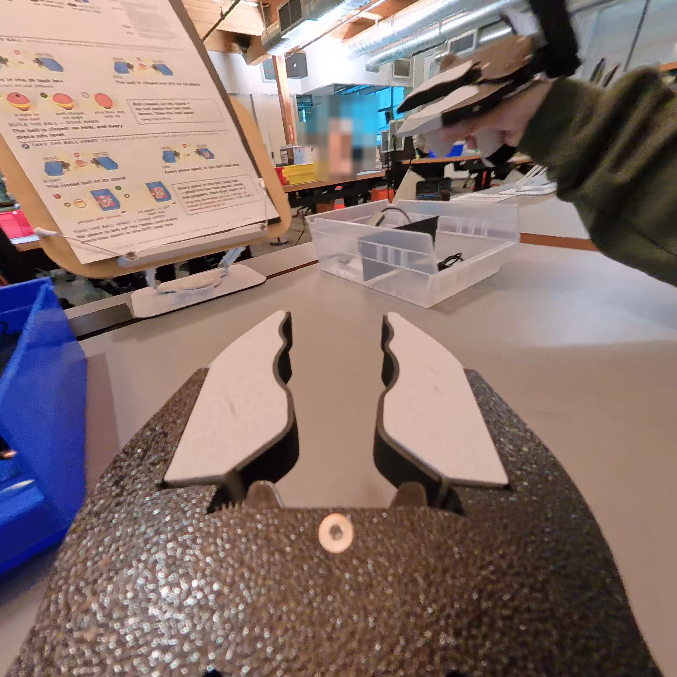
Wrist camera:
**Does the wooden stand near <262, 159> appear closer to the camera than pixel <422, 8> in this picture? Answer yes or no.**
Yes

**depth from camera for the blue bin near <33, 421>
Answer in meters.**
About 0.163 m

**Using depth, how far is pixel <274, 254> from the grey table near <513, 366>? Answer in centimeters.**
About 59.6 cm

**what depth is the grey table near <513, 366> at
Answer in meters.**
About 0.276 m

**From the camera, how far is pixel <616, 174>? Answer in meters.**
About 0.277 m

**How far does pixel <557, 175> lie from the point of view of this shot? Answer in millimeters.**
About 316 mm

